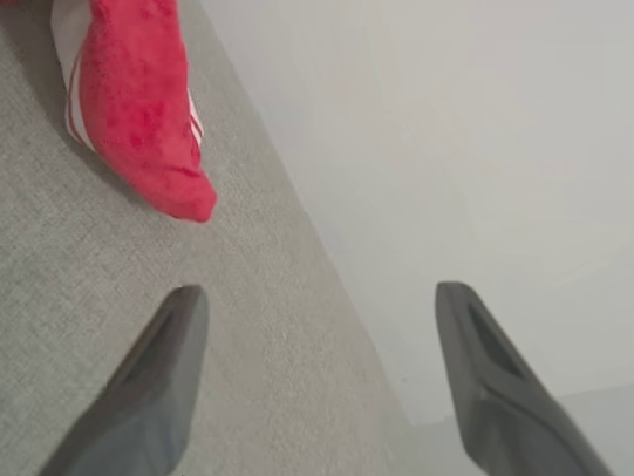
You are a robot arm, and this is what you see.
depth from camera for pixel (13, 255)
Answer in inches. 7.0 in
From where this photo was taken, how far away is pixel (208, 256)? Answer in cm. 26.7 cm
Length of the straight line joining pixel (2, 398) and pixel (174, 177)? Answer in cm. 9.2 cm
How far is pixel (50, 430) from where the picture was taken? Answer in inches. 6.8 in
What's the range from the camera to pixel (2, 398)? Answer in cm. 16.3 cm
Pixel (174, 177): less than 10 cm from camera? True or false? false
